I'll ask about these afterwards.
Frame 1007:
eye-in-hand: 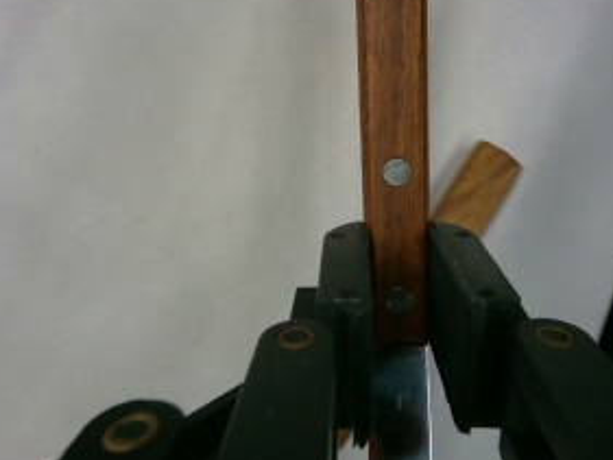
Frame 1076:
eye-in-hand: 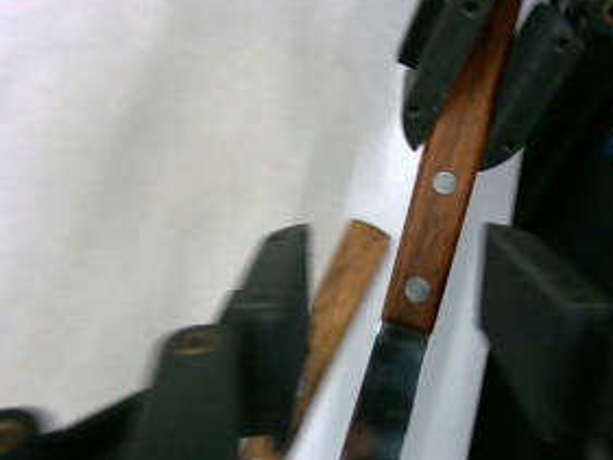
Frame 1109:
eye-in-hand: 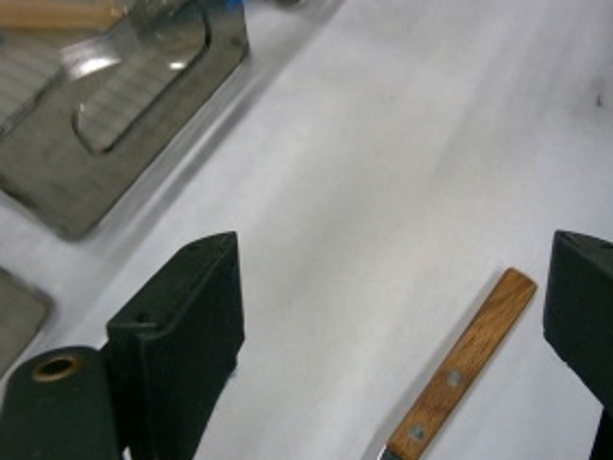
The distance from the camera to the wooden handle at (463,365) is 19.2 cm.
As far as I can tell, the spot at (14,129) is 17.6 cm from the camera.
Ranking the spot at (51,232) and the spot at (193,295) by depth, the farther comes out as the spot at (51,232).
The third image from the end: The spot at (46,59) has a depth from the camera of 15.0 cm.
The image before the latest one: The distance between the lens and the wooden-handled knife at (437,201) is 10.2 cm.
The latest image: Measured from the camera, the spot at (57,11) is 28.2 cm away.
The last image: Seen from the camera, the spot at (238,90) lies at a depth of 27.6 cm.
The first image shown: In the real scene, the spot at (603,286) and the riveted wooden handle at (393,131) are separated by 10.1 cm, point to point.
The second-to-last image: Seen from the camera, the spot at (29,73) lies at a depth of 19.2 cm.
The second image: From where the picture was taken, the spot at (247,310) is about 7.6 cm away.
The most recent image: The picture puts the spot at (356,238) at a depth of 23.2 cm.
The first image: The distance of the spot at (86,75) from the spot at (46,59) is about 1.2 cm.
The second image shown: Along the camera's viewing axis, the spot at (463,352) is 16.7 cm out.
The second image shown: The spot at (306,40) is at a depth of 19.5 cm.
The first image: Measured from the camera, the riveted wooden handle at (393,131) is 8.9 cm away.
